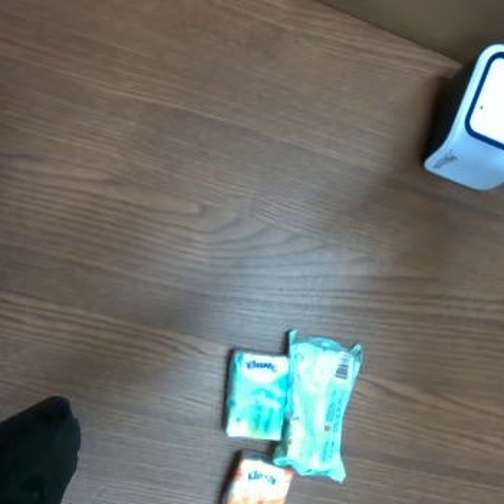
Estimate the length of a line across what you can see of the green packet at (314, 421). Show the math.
Real size: about 12.3 cm
Endpoints: (307, 474), (326, 339)
Size in pixels = sqrt((326 - 307)^2 + (474 - 339)^2) = 136 px
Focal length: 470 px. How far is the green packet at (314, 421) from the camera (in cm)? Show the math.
Distance = focal length * real size / size in pixels = 470 * 12.3 / 136 = 42.5 cm
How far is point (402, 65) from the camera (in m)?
0.52
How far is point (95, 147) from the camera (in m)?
0.43
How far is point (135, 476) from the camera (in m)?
0.41
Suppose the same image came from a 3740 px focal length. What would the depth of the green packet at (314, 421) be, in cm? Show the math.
Distance = focal length * real size / size in pixels = 3740 * 12.3 / 136 = 338.2 cm
